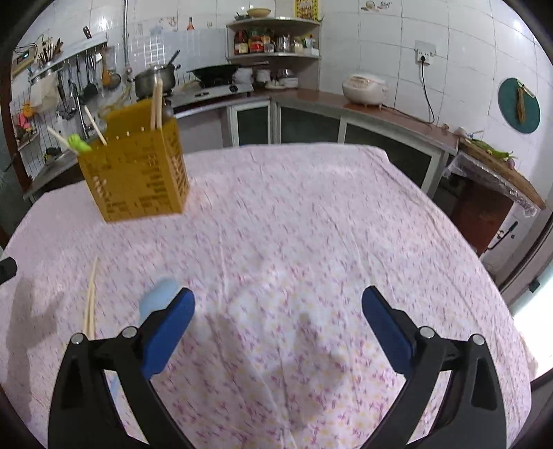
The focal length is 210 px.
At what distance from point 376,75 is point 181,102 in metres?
1.265

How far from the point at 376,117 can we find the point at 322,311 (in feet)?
3.065

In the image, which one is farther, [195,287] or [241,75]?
[241,75]

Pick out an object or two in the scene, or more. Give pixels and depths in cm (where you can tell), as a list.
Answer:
- table [310, 224]: 27.0 cm
- corner shelf [272, 38]
- rice cooker [364, 87]: 91.8 cm

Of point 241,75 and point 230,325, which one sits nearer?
point 230,325

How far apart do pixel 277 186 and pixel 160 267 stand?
0.687 feet

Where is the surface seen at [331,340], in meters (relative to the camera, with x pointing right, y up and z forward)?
(0.047, -0.098, 0.162)

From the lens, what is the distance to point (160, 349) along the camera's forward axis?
0.215 ft

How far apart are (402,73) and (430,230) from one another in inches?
53.25

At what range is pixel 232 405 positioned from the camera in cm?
11.8

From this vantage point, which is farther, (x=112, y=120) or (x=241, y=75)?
(x=241, y=75)

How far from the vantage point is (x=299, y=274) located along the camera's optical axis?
0.702 feet

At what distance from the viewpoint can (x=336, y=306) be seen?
18.6 centimetres

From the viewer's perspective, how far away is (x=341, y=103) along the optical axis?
101.6 centimetres

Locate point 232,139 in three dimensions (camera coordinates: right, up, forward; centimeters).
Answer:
(-26.3, 52.1, 117.0)

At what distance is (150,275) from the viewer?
0.675ft

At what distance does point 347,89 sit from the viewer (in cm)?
99.1

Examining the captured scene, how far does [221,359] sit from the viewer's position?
0.484ft
